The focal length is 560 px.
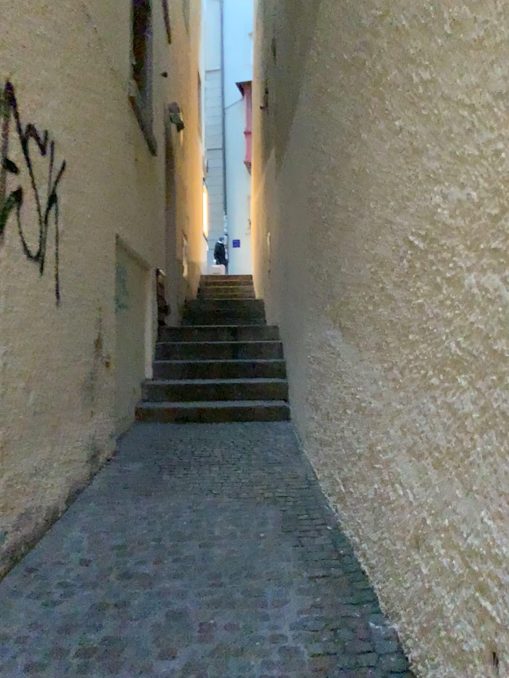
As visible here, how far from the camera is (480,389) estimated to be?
1.08 meters

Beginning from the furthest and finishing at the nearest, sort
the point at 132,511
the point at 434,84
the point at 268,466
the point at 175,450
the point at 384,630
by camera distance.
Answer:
the point at 175,450, the point at 268,466, the point at 132,511, the point at 384,630, the point at 434,84

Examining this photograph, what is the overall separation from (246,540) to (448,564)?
1294mm

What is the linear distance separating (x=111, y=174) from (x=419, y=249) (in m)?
3.06

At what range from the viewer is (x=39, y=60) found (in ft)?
7.93

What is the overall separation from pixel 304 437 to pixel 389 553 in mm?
2137

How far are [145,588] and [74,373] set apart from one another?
146 centimetres

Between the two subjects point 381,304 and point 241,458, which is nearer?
point 381,304

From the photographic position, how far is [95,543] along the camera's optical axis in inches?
90.0

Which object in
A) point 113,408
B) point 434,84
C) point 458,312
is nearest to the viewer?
point 458,312

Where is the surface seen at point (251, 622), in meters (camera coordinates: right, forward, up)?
(0.00, 1.70, -0.88)

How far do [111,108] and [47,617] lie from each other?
3.25 metres

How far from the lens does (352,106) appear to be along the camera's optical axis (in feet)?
6.74

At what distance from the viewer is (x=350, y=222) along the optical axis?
2139 mm

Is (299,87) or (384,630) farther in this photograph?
(299,87)

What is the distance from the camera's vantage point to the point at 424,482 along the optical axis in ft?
4.27

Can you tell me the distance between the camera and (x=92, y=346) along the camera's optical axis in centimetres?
352

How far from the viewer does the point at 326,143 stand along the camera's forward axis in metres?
2.61

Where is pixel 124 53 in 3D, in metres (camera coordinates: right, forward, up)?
(-1.02, 4.47, 2.22)

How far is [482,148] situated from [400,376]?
647mm

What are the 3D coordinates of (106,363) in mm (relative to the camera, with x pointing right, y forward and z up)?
(-1012, 3857, -215)

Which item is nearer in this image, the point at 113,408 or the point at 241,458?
the point at 241,458

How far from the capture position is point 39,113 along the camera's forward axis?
2.44m
